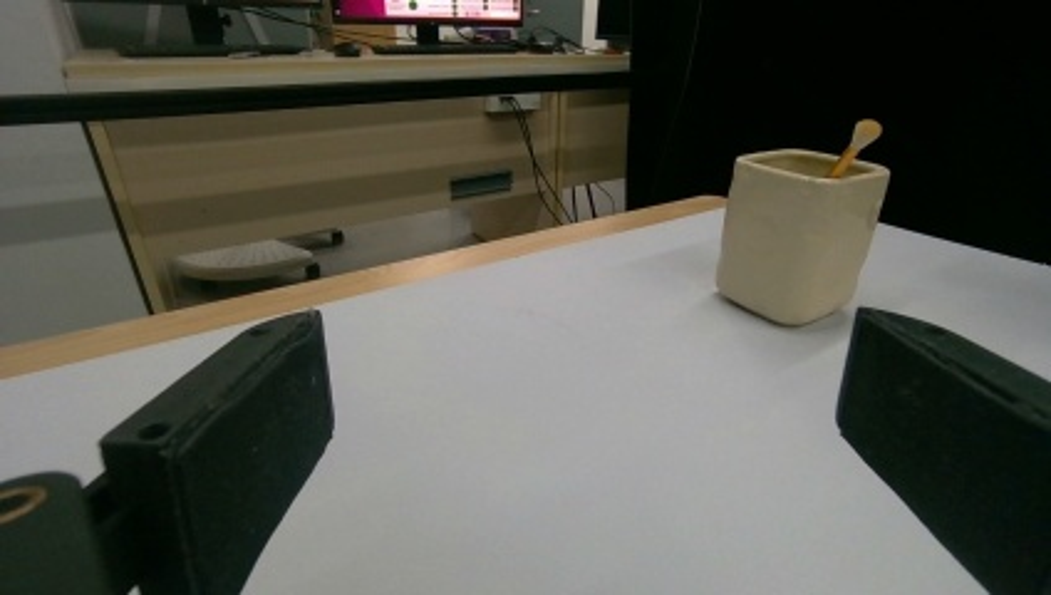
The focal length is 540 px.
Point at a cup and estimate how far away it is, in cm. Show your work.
Location: (801, 219)
Opposite edges: (725, 223), (866, 251)
Apparent size = √((866 − 725)² + (251 − 223)²) = 144 px
True size ≈ 9.6 cm
Distance from the camera = focal length × true size ÷ apparent size = 540 × 9.6 ÷ 144 = 36.0 cm
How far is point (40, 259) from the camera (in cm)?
107.8
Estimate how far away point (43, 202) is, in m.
1.048
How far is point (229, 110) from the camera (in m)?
0.940
